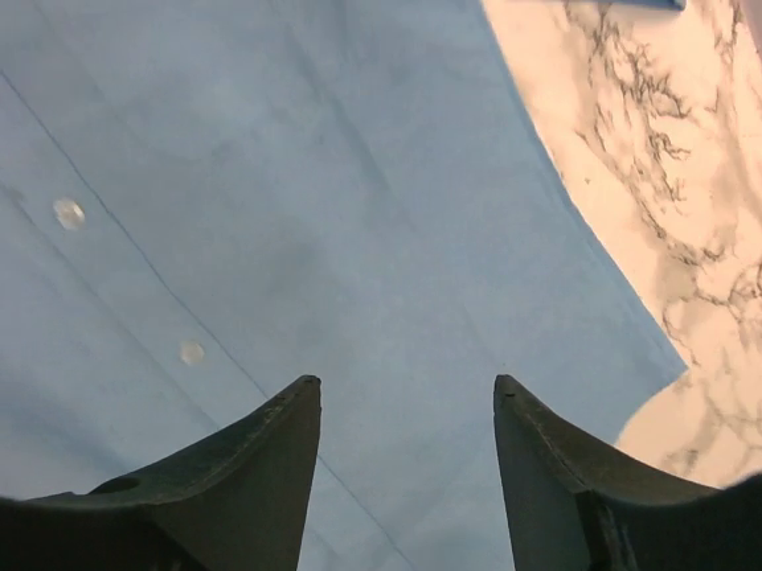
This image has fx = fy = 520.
(1) Which side of the frame should the arm head for if it wants to touch the button at [69, 212]: right or left?
Solution: left
(2) Would rotating the camera to the left push the button at [69, 212] further from the centre of view?
Solution: no
